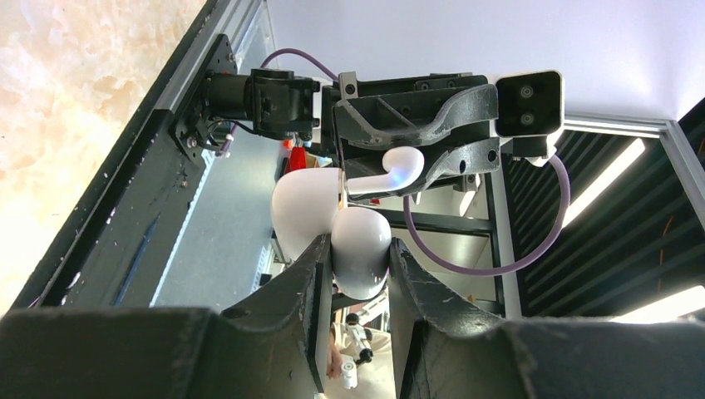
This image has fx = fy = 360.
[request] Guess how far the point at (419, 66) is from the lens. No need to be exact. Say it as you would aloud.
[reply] Seventy-nine centimetres.
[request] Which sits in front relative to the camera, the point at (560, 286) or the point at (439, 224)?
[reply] The point at (560, 286).
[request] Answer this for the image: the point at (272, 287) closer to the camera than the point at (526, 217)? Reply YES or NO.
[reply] YES.
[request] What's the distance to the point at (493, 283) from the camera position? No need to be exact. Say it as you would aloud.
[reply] Four hundred thirty-three centimetres.
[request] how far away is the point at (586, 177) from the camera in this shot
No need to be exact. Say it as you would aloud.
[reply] Three hundred twenty-four centimetres.
